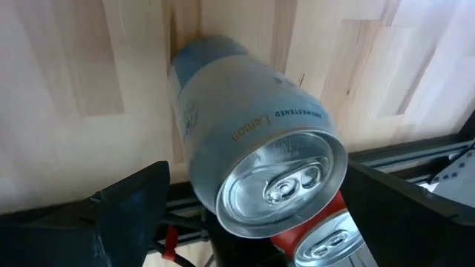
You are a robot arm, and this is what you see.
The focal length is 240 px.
- What horizontal direction, left or right, takes the red can @ (331,241) to the silver can @ (245,141) in this picture?
Options: left | right
- left
- Where is the red can @ (331,241) vertically in the frame compared to the silver can @ (245,141), up or down?
Options: down | up
- down
- From where the camera sits, is the red can @ (331,241) closer or farther than the silver can @ (245,141)?
Options: closer | farther
- farther
